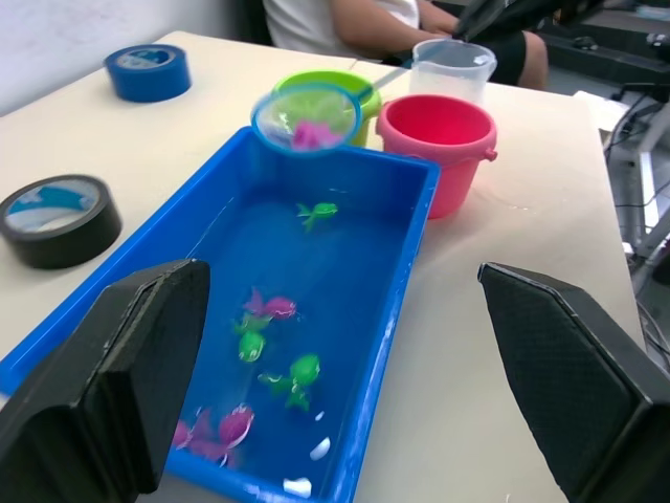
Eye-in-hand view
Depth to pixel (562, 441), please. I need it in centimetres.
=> 7.1 cm
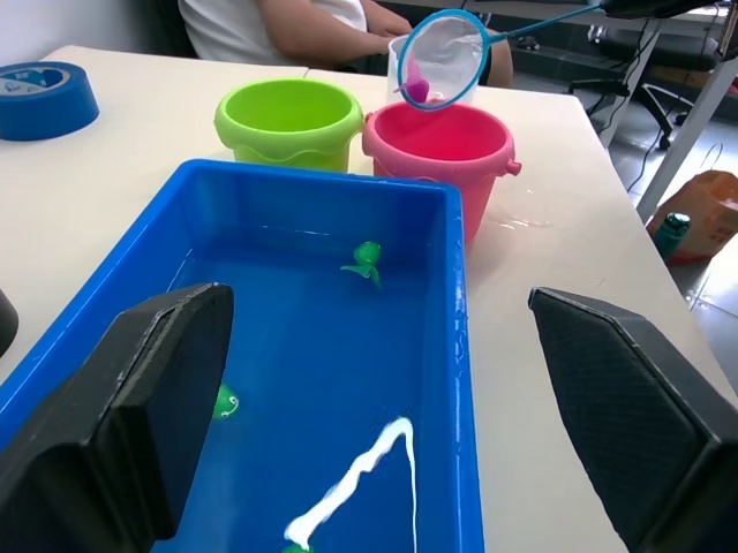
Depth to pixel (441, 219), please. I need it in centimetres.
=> 30.1 cm
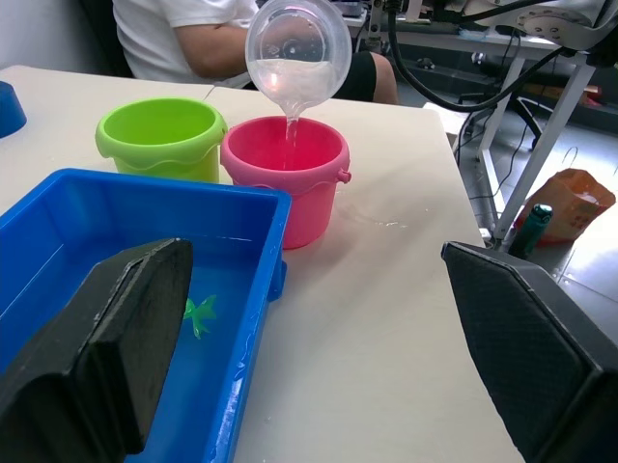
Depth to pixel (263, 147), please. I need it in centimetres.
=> 37.6 cm
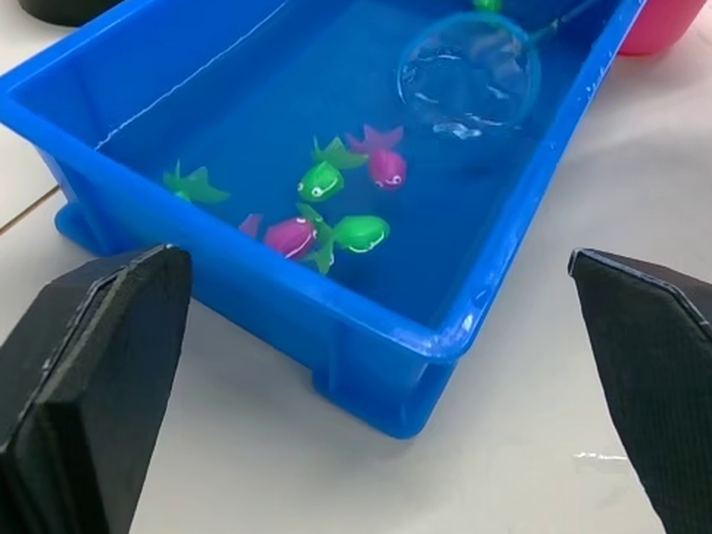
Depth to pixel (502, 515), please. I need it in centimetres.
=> 20.8 cm
